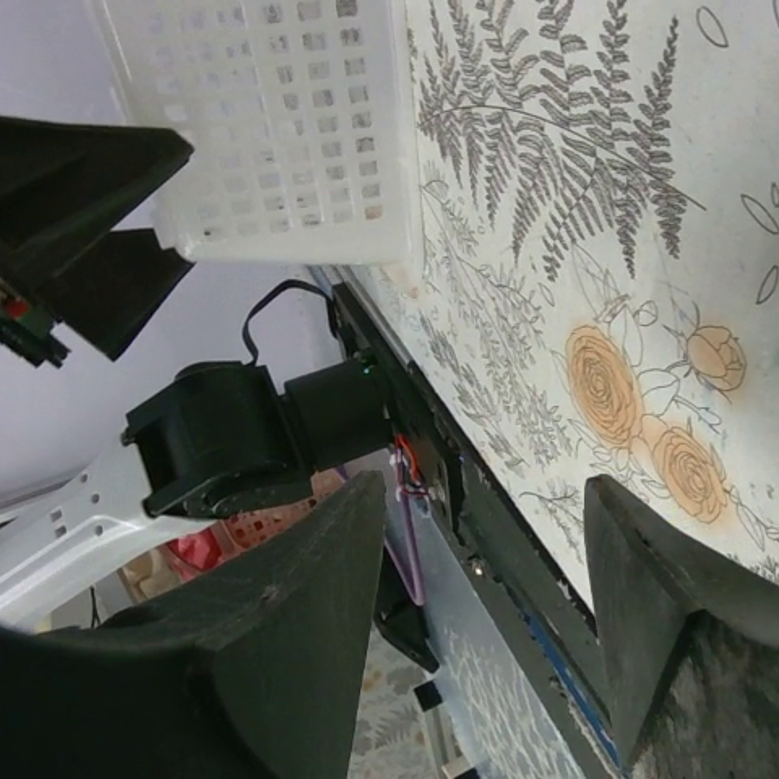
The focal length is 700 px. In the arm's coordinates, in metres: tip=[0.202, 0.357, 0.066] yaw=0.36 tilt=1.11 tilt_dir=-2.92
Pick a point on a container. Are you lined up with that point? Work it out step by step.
Container: pixel (263, 130)
Going straight down, the gripper lands at: (707, 396)
Offset right in the image ≈ -0.194 m
Offset up in the image ≈ 0.006 m
Image right, in the arm's axes = (cos(yaw), sin(yaw)) = (cos(0.36), sin(0.36)) = (0.936, 0.352)
Image up, in the arm's axes = (-sin(yaw), cos(yaw)) = (-0.352, 0.936)
Move = offset right · image right + offset up · image up = -0.194 · (0.936, 0.352) + 0.006 · (-0.352, 0.936) = (-0.184, -0.063) m
Goal = tip + move = (0.202, 0.357) + (-0.184, -0.063) = (0.018, 0.294) m
Length of the move = √((-0.184)² + (-0.063)²) = 0.194 m
Lined up (within 0.02 m)? 0.194 ≥ 0.02, so no
